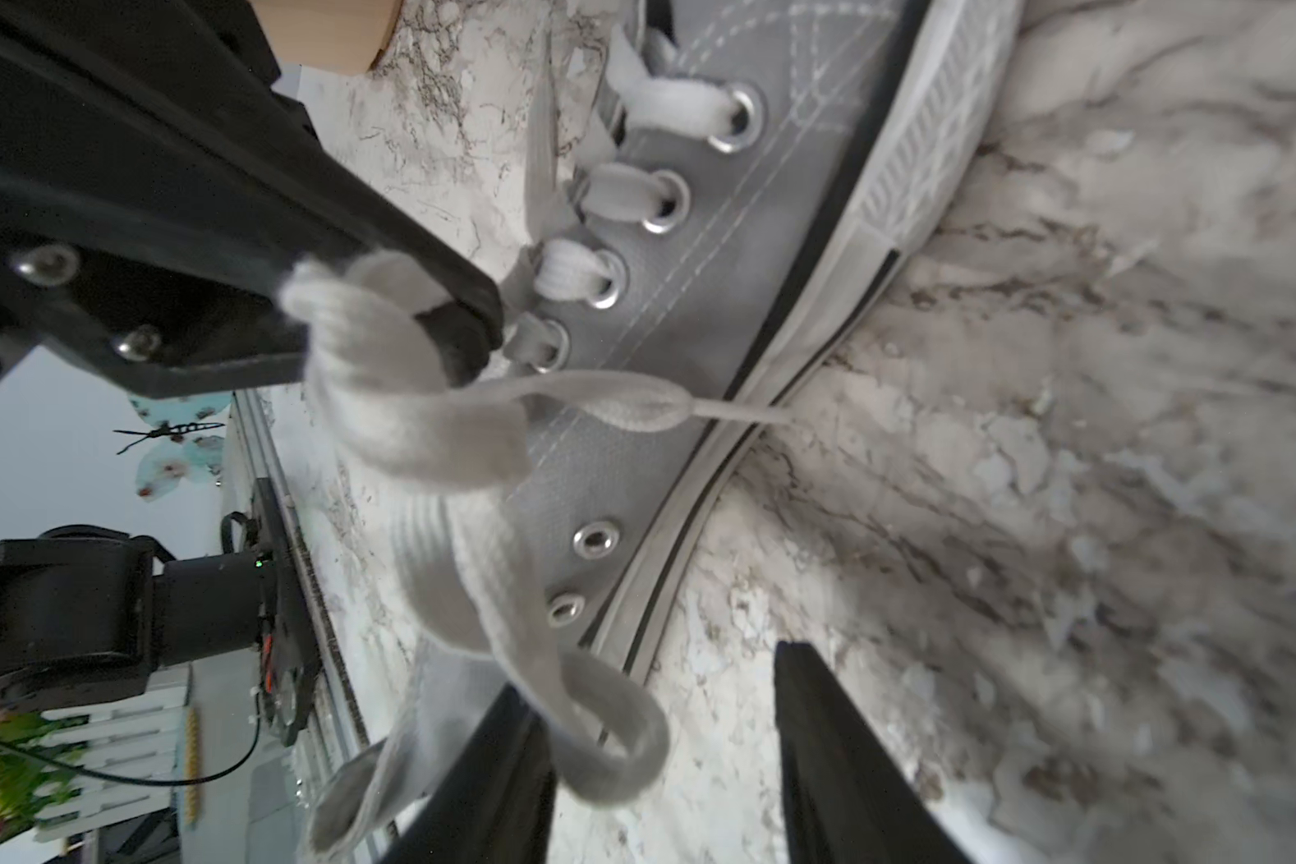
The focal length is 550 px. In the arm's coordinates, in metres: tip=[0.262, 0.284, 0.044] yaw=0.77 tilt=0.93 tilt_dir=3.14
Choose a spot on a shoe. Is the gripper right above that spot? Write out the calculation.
Shoe: pixel (811, 37)
Where the gripper would land: (657, 682)
Offset right in the picture ≈ 0.035 m
Offset up in the picture ≈ 0.093 m
Picture right, in the arm's axes = (cos(yaw), sin(yaw)) = (cos(0.77), sin(0.77)) = (0.718, 0.696)
Picture up, in the arm's axes = (-sin(yaw), cos(yaw)) = (-0.696, 0.718)
Move = offset right · picture right + offset up · picture up = 0.035 · (0.718, 0.696) + 0.093 · (-0.696, 0.718) = (-0.040, 0.091) m
New position = tip + move = (0.262, 0.284) + (-0.040, 0.091) = (0.222, 0.375) m
Length of the move = √((-0.040)² + 0.091²) = 0.099 m
Lined up (within 0.02 m)? 0.099 ≥ 0.02, so no
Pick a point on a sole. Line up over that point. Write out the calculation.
Sole: pixel (949, 85)
Where the gripper would land: (657, 682)
Offset right in the picture ≈ 0.047 m
Offset up in the picture ≈ 0.088 m
Picture right, in the arm's axes = (cos(yaw), sin(yaw)) = (cos(0.77), sin(0.77)) = (0.718, 0.696)
Picture up, in the arm's axes = (-sin(yaw), cos(yaw)) = (-0.696, 0.718)
Move = offset right · picture right + offset up · picture up = 0.047 · (0.718, 0.696) + 0.088 · (-0.696, 0.718) = (-0.028, 0.096) m
New position = tip + move = (0.262, 0.284) + (-0.028, 0.096) = (0.234, 0.380) m
Length of the move = √((-0.028)² + 0.096²) = 0.100 m
Lined up already (within 0.02 m)? 0.100 ≥ 0.02, so no
